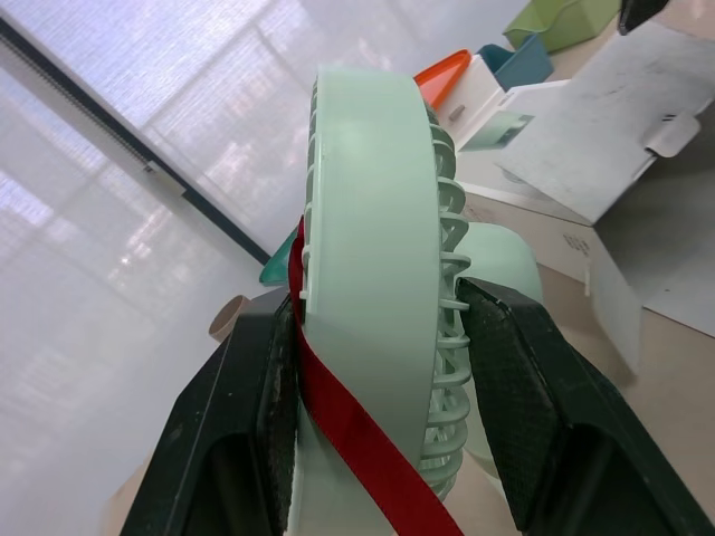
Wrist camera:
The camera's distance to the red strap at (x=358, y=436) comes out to 66 mm.
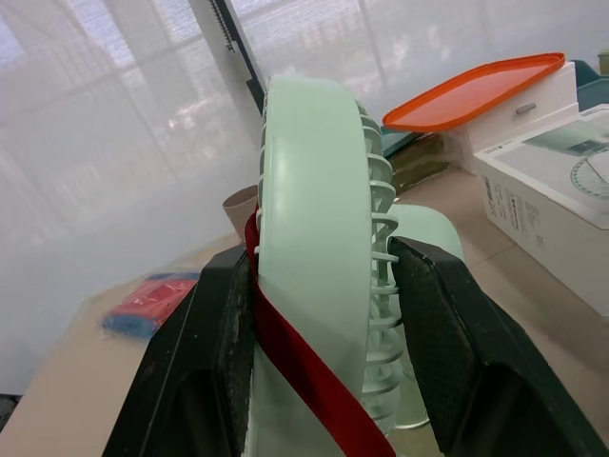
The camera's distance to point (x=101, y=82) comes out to 704 mm.
